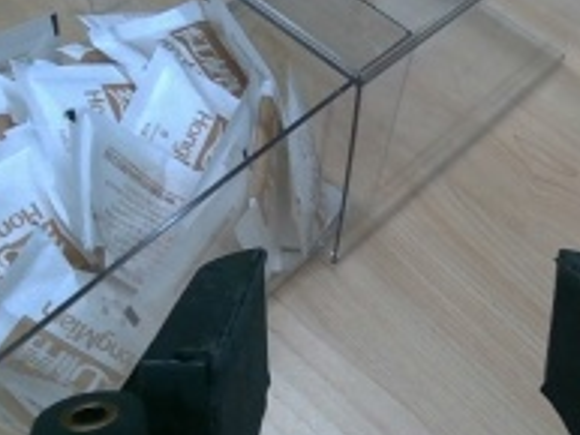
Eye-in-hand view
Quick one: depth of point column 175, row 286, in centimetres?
20.9
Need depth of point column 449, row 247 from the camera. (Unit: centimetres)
28.8
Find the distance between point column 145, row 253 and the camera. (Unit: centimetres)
17.9
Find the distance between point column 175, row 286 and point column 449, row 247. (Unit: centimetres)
13.3
